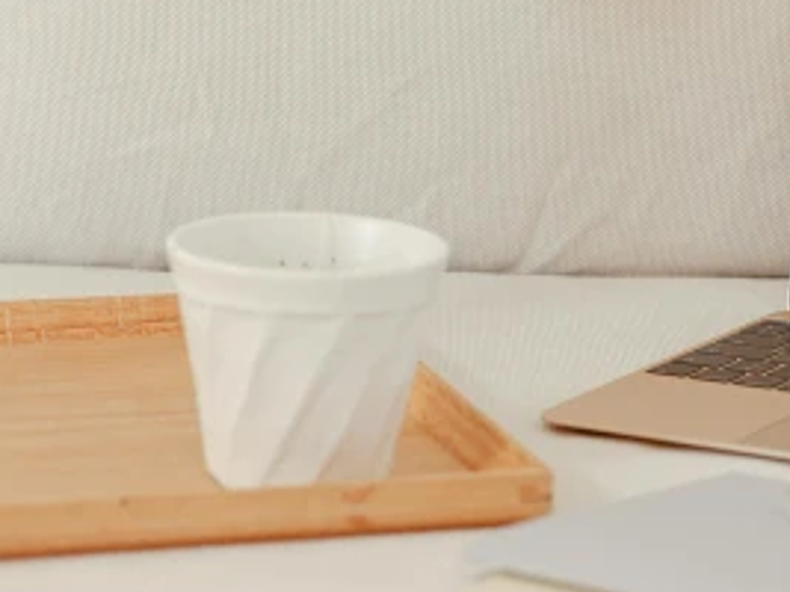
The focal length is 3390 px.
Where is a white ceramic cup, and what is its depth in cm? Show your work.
Pixel: (303, 338)
Opposite edges: (279, 483), (323, 214)
Size in the image = sqrt((323 - 279)**2 + (483 - 214)**2) = 273 px
Real size ~ 9.0 cm
Depth = focal length * real size / size in the image = 3390 * 9.0 / 273 = 111.8 cm
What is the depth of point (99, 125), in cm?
150.7
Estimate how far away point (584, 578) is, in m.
1.028
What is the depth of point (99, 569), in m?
1.088
